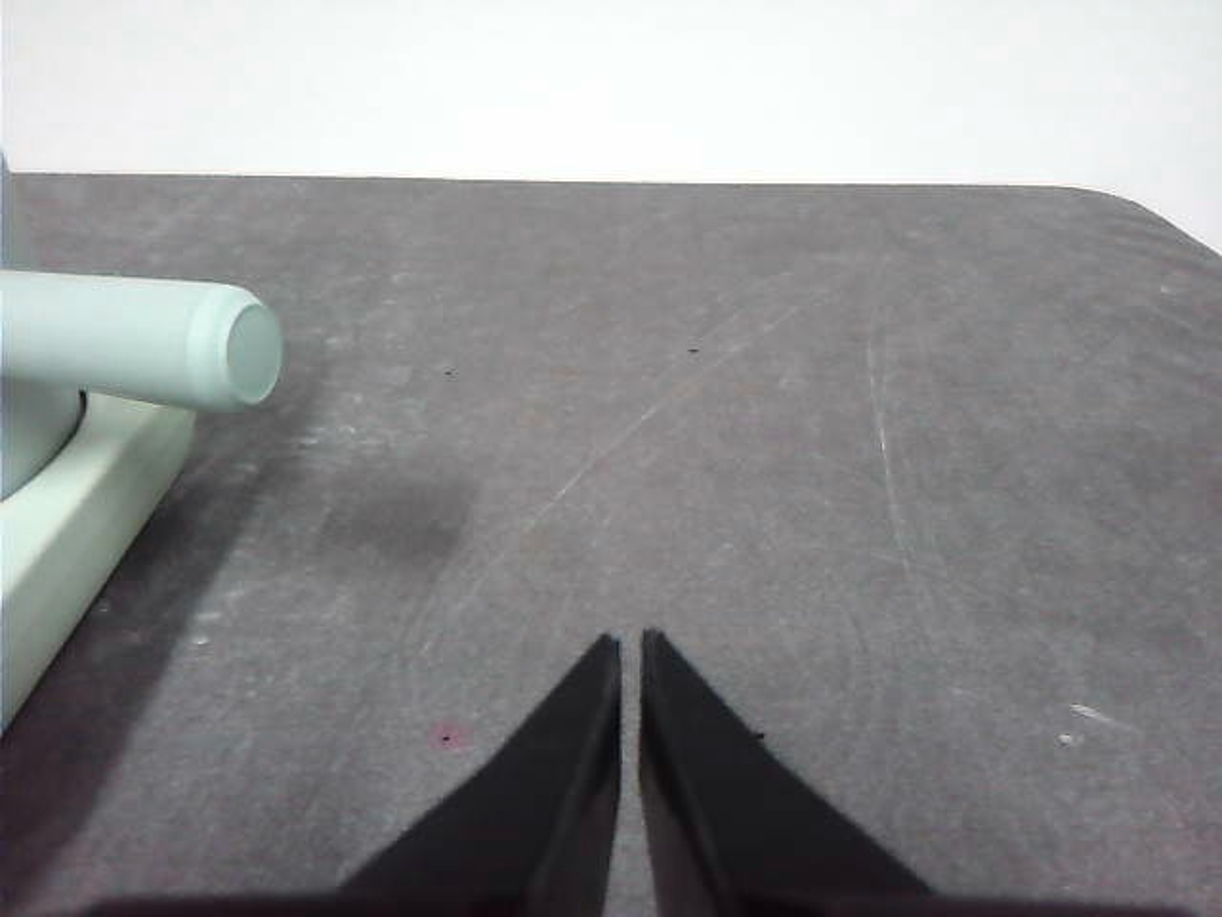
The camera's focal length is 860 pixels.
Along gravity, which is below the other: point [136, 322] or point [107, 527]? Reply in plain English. Of point [136, 322] and point [107, 527], point [107, 527] is lower.
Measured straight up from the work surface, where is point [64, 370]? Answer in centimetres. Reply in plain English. Relative to the work surface, the height of point [64, 370] is 10.5 cm.
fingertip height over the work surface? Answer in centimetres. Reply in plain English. The tool tip's height over the work surface is 11.4 cm.
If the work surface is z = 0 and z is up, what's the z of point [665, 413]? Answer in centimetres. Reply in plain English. Measured up from the work surface, point [665, 413] is at 0.0 cm.
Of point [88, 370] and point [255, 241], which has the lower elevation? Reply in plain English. Of point [88, 370] and point [255, 241], point [255, 241] is lower.
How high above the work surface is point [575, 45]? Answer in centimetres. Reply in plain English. Point [575, 45] is 9.6 cm above the work surface.
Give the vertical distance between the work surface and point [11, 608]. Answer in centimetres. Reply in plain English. Point [11, 608] is 5.0 cm above the work surface.
